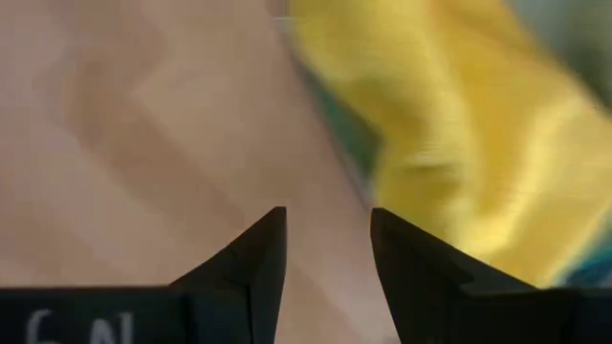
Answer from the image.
Of pixel [279, 296] and pixel [350, 131], the camera is closer to pixel [279, 296].
Pixel [85, 98] lies at roughly 0.227 m from the camera.
Seen from the camera, pixel [303, 160] lies at a depth of 0.234 m.
Looking through the camera, pixel [264, 204] is about 0.235 m away.
Measured in 3D, the distance from pixel [264, 204] to pixel [303, 160] is 0.045 m.
As far as I can tell, pixel [207, 19] is 0.227 m from the camera.
